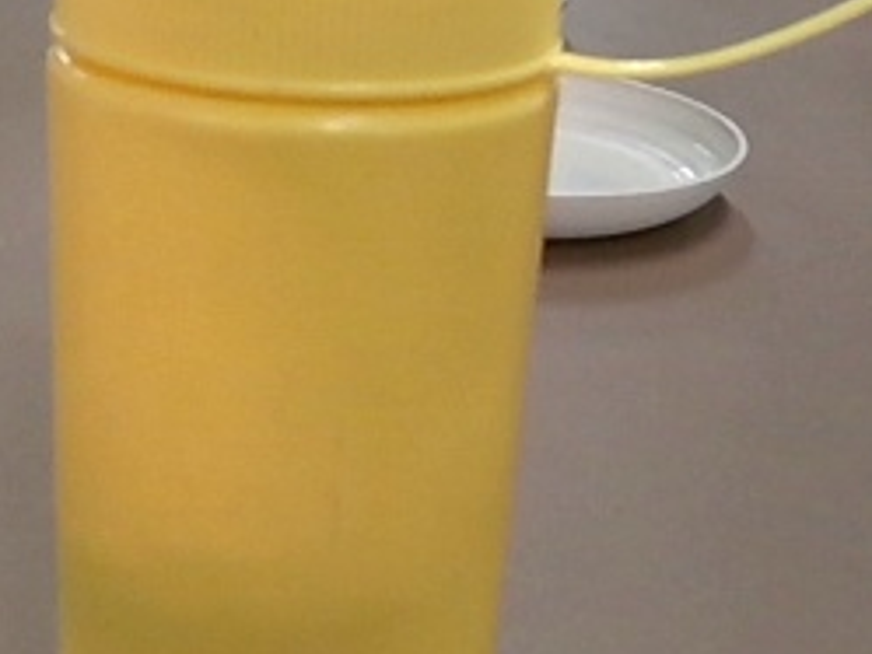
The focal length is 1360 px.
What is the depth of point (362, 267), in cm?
14.7
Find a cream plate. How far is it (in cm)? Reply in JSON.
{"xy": [639, 152], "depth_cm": 59.5}
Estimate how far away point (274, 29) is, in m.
0.138
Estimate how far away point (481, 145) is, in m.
0.148
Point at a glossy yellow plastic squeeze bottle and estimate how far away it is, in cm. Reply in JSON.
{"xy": [306, 12], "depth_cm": 13.7}
